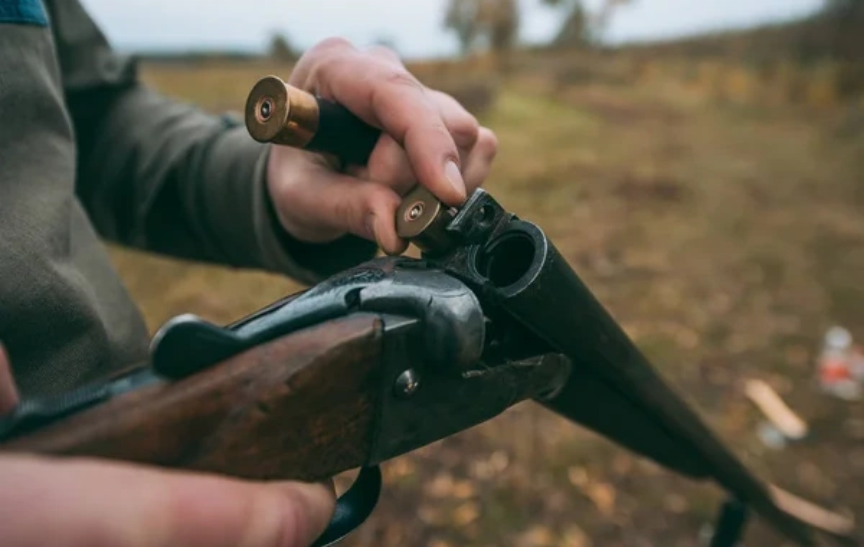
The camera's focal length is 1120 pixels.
[INFO] the blurred bottle at pixel (838, 364) camera distance: 2.46 meters
